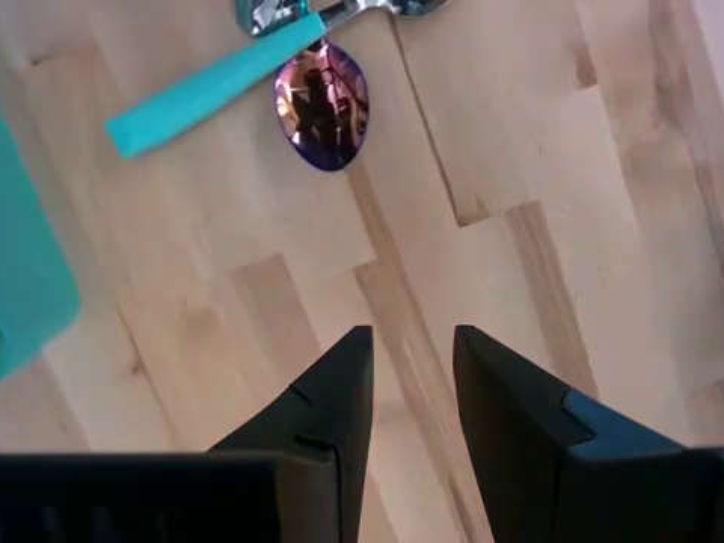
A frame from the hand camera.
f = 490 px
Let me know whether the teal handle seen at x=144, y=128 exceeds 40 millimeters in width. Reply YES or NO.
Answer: NO
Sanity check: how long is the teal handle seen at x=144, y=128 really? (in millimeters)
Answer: Looks like 110 millimeters.
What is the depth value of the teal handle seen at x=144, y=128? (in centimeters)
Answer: Looks like 22.3 centimeters.
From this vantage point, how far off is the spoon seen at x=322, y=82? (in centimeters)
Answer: I'd estimate 21.5 centimeters.
